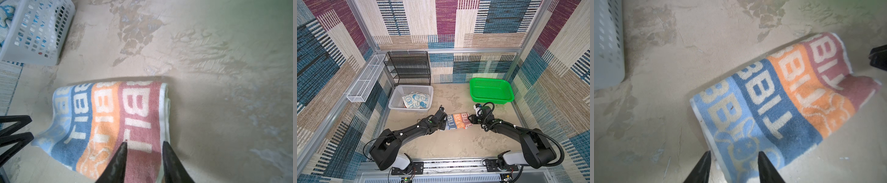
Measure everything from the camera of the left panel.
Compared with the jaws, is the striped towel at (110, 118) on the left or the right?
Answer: left
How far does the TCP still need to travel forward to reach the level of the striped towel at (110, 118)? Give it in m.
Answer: 0.066
